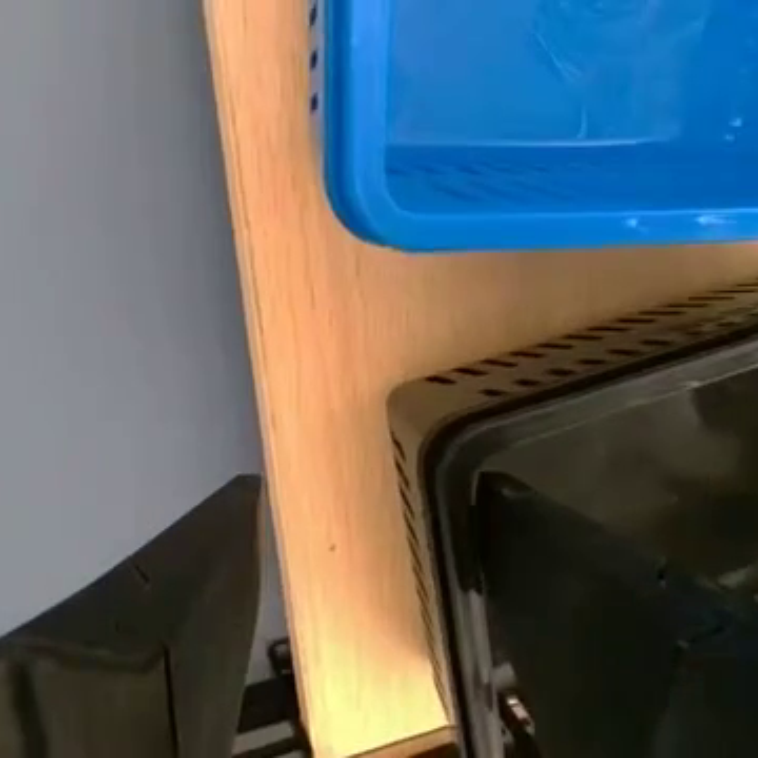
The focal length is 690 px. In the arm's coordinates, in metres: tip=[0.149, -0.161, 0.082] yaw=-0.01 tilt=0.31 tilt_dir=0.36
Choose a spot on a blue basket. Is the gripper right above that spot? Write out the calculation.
Blue basket: at (540, 123)
Going straight down, the gripper lands at: (288, 415)
Error right in the picture ≈ 0.055 m
Error up in the picture ≈ 0.063 m
Picture right, in the arm's axes = (cos(yaw), sin(yaw)) = (cos(-0.01), sin(-0.01)) = (1.000, -0.010)
Picture up, in the arm's axes = (-sin(yaw), cos(yaw)) = (0.010, 1.000)
Move = error right × picture right + error up × picture up = 0.055 × (1.000, -0.010) + 0.063 × (0.010, 1.000) = (0.056, 0.062) m
New position = tip + move = (0.149, -0.161) + (0.056, 0.062) = (0.205, -0.099) m
Length of the move = √(0.056² + 0.062²) = 0.084 m
Lined up (within 0.02 m)? 0.084 ≥ 0.02, so no
